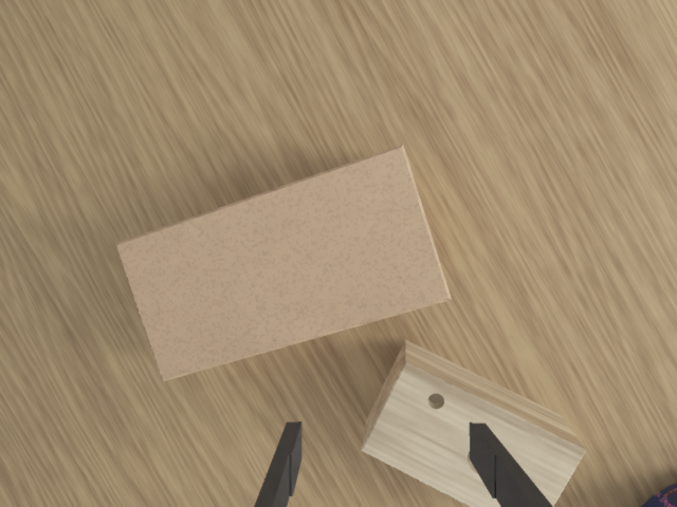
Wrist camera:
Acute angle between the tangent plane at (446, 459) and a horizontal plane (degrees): 0
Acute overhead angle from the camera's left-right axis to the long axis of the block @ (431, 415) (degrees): 25
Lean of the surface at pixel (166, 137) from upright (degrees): 90
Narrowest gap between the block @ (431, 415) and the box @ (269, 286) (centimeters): 2
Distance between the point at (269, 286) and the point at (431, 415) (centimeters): 7
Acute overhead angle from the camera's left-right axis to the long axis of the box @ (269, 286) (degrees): 18
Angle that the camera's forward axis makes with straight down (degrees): 10
